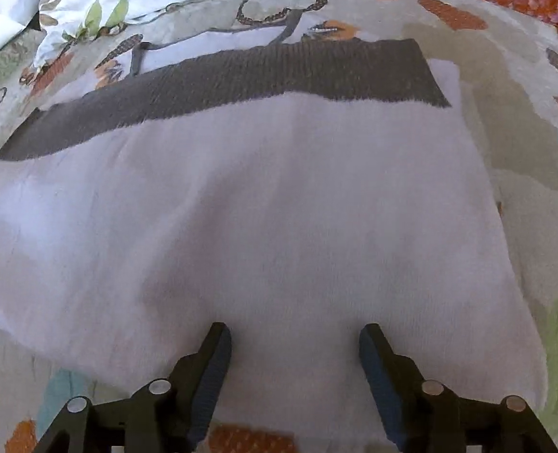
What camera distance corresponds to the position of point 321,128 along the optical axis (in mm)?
150

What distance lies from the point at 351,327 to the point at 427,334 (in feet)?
0.110

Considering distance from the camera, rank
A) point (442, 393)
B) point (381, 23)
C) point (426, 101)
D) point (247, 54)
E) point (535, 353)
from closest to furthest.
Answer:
point (442, 393) < point (535, 353) < point (426, 101) < point (247, 54) < point (381, 23)

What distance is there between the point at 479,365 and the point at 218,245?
13.1 cm

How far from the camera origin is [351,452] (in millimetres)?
95

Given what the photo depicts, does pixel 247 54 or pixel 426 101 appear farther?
pixel 247 54

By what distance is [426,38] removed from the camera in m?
0.213

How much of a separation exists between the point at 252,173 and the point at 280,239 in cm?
3.6

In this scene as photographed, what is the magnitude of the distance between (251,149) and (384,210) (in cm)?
7.2

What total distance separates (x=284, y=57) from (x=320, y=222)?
12.7 cm

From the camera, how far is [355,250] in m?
0.124

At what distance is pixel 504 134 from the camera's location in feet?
0.545

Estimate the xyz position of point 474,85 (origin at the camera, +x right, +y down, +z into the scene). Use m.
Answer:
(0.160, -0.122, 0.187)

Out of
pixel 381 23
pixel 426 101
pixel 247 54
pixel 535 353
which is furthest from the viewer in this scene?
pixel 381 23

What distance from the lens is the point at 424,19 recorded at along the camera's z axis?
230 mm

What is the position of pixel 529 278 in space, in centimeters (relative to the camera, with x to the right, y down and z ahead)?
(14.0, 2.6, 12.0)

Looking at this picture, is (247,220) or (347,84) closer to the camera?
(247,220)

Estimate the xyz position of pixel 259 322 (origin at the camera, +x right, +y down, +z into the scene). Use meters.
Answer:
(-0.008, 0.039, 0.117)

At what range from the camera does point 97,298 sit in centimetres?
12.8

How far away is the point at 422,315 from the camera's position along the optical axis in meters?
0.110

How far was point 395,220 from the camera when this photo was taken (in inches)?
4.97

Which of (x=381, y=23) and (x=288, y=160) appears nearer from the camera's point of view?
(x=288, y=160)

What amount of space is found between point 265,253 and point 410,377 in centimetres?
7.7
